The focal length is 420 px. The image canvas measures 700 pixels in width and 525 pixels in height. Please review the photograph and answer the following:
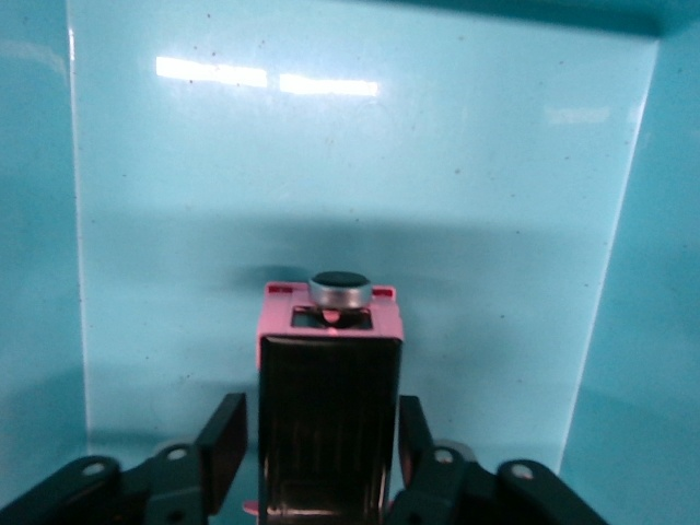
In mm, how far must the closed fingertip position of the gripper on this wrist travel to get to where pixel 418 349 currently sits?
50

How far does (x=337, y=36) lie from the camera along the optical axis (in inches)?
6.11

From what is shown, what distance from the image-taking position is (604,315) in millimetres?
183

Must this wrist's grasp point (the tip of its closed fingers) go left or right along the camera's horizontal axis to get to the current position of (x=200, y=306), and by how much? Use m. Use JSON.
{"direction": "left", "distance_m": 0.051}

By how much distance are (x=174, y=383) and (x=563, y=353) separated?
0.173 meters

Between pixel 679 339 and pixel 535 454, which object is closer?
pixel 679 339

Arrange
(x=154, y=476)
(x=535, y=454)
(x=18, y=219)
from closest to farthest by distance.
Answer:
(x=154, y=476) → (x=18, y=219) → (x=535, y=454)

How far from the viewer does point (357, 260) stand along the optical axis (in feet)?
0.573

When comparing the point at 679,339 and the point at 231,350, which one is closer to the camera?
the point at 679,339

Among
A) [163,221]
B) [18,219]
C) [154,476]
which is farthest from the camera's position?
[163,221]

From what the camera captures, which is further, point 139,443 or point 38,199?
point 139,443

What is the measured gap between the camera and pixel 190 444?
0.121m

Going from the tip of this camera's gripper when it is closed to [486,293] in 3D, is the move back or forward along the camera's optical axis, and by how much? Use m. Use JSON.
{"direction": "forward", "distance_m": 0.019}

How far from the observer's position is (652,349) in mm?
157

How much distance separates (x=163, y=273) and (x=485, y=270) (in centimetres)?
13.2

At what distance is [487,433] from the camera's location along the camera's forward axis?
0.652 ft

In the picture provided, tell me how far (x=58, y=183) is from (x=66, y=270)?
0.106 feet

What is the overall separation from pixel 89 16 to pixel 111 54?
0.043 feet

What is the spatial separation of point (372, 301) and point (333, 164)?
0.188 ft

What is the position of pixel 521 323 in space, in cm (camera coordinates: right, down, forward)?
(7.5, 2.6, 18.8)

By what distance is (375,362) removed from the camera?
0.412 feet

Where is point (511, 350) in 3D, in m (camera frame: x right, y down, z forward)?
(0.071, 0.039, 0.190)

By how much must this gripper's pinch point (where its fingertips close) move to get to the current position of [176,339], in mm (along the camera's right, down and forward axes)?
(-62, -29, 10)

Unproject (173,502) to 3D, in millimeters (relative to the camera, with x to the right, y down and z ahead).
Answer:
(-39, 52, 91)

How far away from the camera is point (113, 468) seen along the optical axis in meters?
0.107

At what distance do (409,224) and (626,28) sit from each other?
0.358 ft

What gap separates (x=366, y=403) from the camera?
0.419 feet
